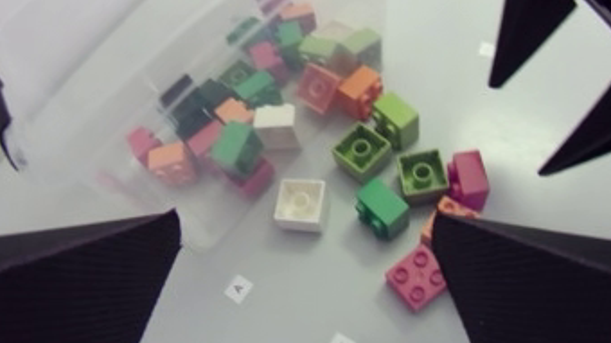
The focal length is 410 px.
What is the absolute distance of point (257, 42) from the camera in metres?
0.210

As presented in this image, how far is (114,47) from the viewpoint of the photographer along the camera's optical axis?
0.302 meters

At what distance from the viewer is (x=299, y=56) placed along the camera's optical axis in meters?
0.248

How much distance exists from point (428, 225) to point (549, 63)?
199 millimetres

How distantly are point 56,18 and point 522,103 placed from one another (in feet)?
1.254

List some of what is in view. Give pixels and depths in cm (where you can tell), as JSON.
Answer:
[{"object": "clear container", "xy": [106, 4]}, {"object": "white brick", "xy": [299, 200], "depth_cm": 28.9}, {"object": "pink brick", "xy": [417, 279], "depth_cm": 24.2}]

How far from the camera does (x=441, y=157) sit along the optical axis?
0.980 ft

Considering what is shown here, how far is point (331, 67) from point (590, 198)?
22.1 cm

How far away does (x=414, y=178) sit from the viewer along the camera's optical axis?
27.4 cm

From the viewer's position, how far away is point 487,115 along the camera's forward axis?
306mm

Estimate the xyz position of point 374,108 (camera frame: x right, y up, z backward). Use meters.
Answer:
(0.052, 0.047, -0.301)

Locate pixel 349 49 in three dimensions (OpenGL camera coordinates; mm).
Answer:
(33, 91, -294)

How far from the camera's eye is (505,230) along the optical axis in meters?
0.076

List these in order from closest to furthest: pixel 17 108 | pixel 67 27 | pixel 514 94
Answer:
pixel 17 108 → pixel 67 27 → pixel 514 94

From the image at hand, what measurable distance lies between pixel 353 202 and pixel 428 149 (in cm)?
7.2

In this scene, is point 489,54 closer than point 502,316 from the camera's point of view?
No

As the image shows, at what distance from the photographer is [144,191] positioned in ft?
0.689

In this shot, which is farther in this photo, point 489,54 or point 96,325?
point 489,54
